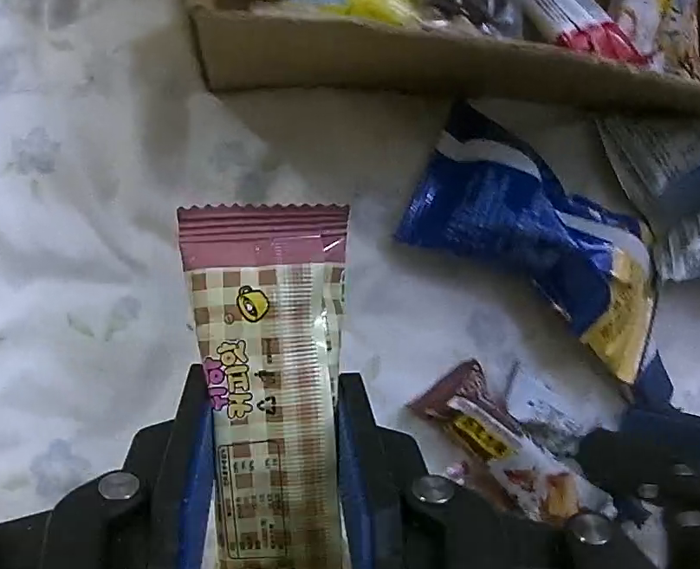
Checking: how far is the spot at pixel <78, 269> from my camera right now?
A) 83 cm
B) 17 cm
C) 38 cm
D) 181 cm
Answer:
B) 17 cm
What's the distance from my viewpoint to the spot at pixel <52, 547>?
A) 12 cm
B) 6 cm
Answer:
B) 6 cm
Can you estimate how far the spot at pixel <288, 74> is from the spot at pixel <78, 269>?
A) 10 cm
B) 22 cm
Answer:
A) 10 cm
Depth estimate for the spot at pixel <14, 378>, please.
A) 8 cm
B) 33 cm
C) 16 cm
D) 4 cm
Answer:
C) 16 cm
Tell me the distance between the spot at pixel <165, 355> and the spot at pixel <52, 547>.
A) 24 cm
B) 50 cm
C) 12 cm
Answer:
C) 12 cm
Please tell me the depth of the spot at pixel <502, 441> as seen from the camera.
A) 11 cm
B) 17 cm
C) 7 cm
Answer:
B) 17 cm
What's the depth to the spot at pixel <288, 74>?
A) 18 cm
B) 11 cm
Answer:
A) 18 cm
